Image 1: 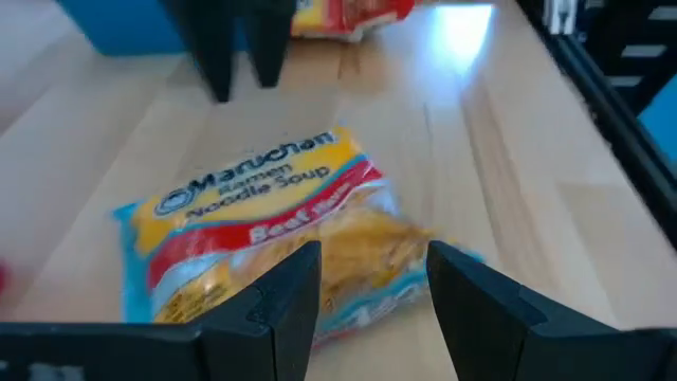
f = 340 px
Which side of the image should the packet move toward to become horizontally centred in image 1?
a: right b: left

a

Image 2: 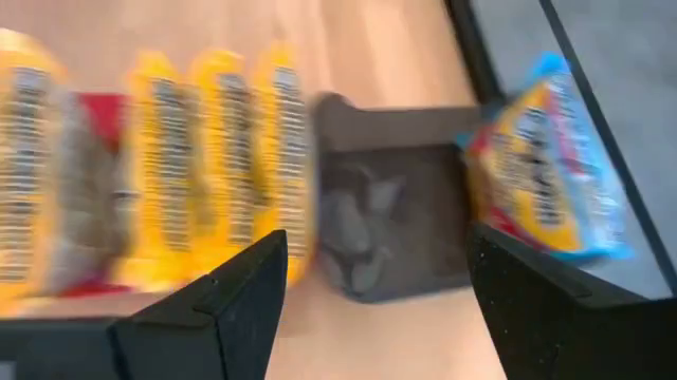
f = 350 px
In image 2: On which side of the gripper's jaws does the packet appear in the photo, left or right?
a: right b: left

a

